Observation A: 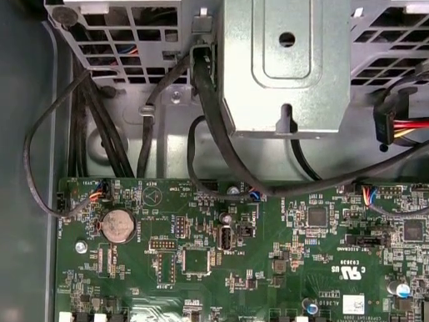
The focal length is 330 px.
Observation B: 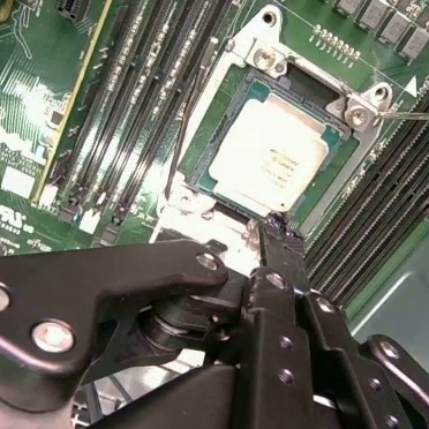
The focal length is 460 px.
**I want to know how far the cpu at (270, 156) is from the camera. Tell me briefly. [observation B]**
Depth: 19.9 centimeters.

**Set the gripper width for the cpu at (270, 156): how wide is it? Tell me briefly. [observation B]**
4.2 centimeters

